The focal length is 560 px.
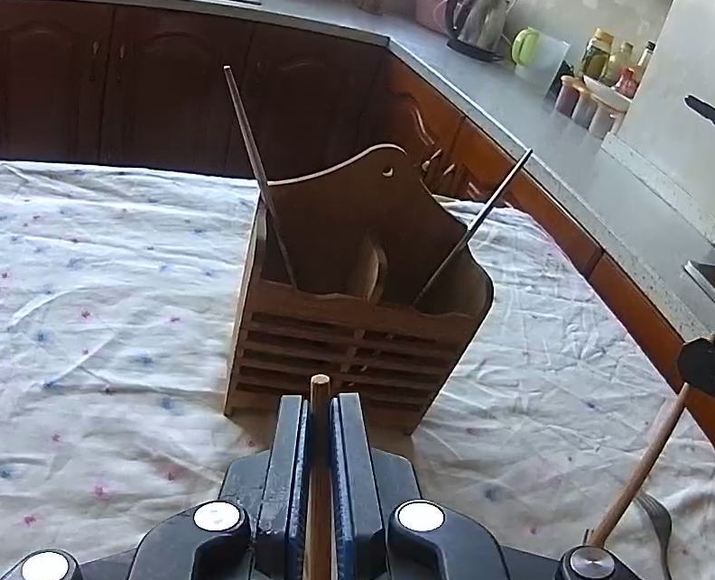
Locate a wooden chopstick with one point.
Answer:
(315,579)

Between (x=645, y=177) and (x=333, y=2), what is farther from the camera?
(x=333, y=2)

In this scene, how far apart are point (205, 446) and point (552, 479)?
266 millimetres

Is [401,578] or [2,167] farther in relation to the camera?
[2,167]

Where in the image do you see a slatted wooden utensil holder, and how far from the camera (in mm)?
(359,327), 332 mm

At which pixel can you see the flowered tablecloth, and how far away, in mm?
[24, 327], 360 mm

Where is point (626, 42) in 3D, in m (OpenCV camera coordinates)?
(0.727, -0.641, 1.248)

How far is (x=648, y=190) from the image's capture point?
0.99 metres

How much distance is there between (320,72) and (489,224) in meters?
0.88

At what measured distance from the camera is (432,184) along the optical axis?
119.7 centimetres

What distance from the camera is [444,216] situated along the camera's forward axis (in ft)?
1.20

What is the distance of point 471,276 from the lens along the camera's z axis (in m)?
0.35

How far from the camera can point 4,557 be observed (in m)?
0.23

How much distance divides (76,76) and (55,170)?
872mm

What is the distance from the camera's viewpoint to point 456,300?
1.192 ft

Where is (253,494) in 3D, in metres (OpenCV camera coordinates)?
(-0.017, 0.035, 0.089)

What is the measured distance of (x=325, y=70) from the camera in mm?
1394

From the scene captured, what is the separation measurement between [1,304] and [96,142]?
111.8 centimetres

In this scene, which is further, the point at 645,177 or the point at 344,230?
the point at 645,177

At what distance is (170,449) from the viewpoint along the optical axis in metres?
0.33
